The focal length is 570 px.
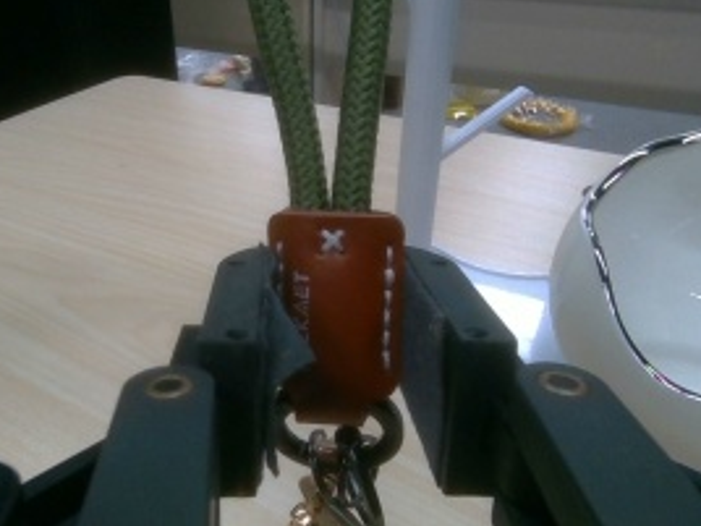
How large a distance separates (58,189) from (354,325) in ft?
1.32

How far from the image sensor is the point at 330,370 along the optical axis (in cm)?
8.6

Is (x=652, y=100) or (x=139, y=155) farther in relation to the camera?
(x=652, y=100)

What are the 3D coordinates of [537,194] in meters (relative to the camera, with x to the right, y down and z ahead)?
(0.133, -0.049, 0.430)

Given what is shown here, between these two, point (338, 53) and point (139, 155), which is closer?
point (139, 155)

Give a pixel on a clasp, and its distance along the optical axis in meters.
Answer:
(343,464), 0.098 meters

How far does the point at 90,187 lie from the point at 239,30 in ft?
5.38

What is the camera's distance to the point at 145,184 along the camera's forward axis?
0.42 m

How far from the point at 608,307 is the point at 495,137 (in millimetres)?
351

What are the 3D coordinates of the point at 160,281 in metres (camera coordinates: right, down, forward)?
(-0.112, 0.011, 0.324)

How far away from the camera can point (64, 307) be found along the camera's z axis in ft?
0.98

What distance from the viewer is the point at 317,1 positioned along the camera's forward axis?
5.586 feet

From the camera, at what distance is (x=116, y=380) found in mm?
259

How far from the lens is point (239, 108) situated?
56.0 cm

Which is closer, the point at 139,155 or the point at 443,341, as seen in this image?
the point at 443,341

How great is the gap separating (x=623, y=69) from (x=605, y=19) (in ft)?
0.44

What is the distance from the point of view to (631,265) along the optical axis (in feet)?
0.79

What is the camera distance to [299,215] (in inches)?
3.30
